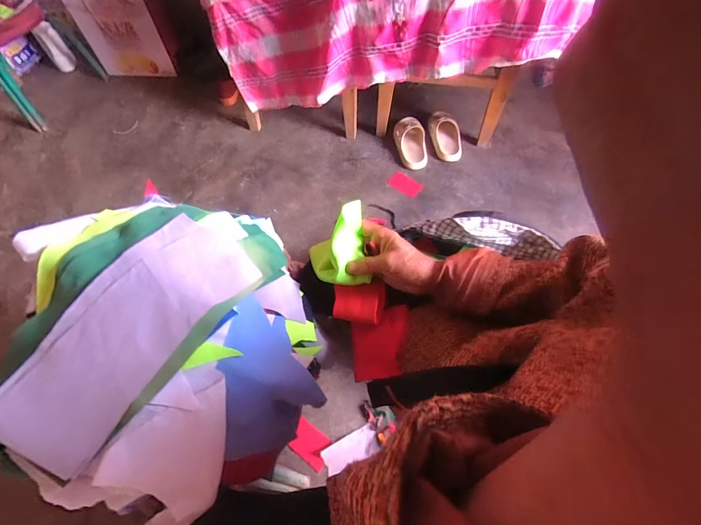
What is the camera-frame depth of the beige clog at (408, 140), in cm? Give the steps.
Opposite edges: (407, 116), (412, 170)
True size across the line of sight ≈ 18.0 cm
Size in the image = √((412 − 407)² + (170 − 116)²) = 54 px
Focal length ≈ 360 px
Distance from the camera = focal length × true size / size in the image = 360 × 18.0 / 54 = 120.0 cm
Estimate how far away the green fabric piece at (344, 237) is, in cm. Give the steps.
Opposite edges: (348, 201), (348, 286)
True size across the line of sight ≈ 10.9 cm
Size in the image = 286 − 201 = 85 px
Distance from the camera = focal length × true size / size in the image = 360 × 10.9 / 85 = 46.2 cm
